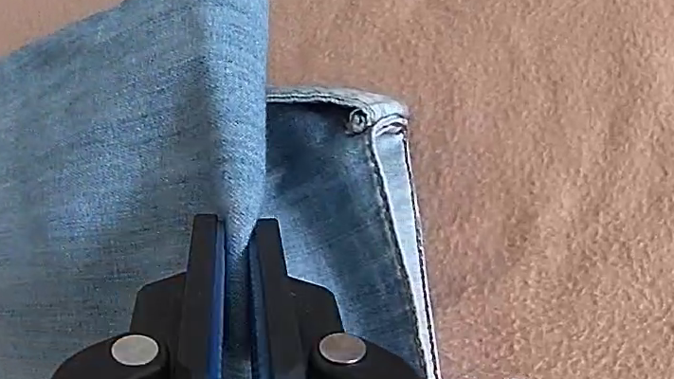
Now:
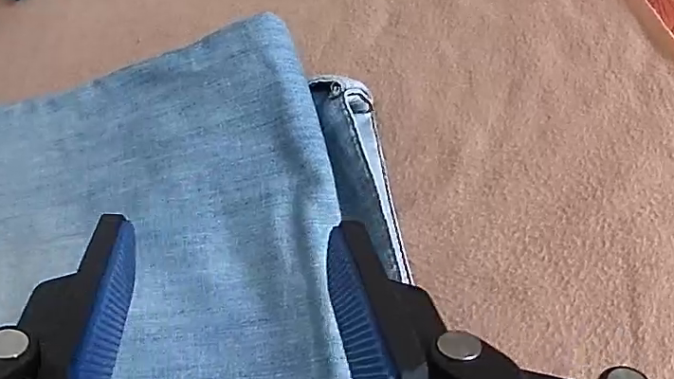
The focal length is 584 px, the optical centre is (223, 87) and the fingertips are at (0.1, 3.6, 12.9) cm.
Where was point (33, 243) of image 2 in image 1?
out of view
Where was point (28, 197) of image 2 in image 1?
out of view
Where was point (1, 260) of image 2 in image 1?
out of view
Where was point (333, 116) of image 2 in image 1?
[345, 154]
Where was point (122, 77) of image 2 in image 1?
[22, 57]
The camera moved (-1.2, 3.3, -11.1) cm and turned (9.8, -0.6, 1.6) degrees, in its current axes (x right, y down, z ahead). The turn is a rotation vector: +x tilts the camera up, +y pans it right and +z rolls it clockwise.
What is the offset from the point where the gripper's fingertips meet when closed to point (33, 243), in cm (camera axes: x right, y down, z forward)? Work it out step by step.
In image 1: out of view, so can't triangulate
Estimated depth: about 28.2 cm
Right of the camera: about -9.8 cm
Down from the camera: about 8.1 cm
Offset = (right, down, depth) - fingertips = (-9.8, 8.1, 28.2) - (0.1, 3.6, 12.9) = (-9.9, 4.5, 15.3) cm
Between the fingers? no
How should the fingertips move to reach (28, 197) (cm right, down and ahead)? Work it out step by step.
In image 1: out of view, so can't triangulate
Estimated depth: about 30.2 cm
Right of the camera: about -10.6 cm
Down from the camera: about 6.0 cm
Offset = (right, down, depth) - fingertips = (-10.6, 6.0, 30.2) - (0.1, 3.6, 12.9) = (-10.7, 2.4, 17.3) cm
Between the fingers? no
